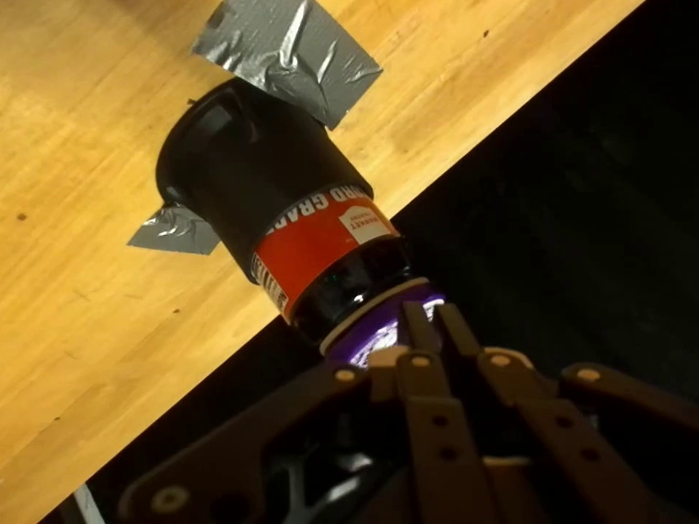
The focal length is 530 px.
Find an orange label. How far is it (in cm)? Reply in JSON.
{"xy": [334, 220], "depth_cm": 24.4}
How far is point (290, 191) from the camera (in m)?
0.25
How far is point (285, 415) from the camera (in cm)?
10.2
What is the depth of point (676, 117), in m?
0.74
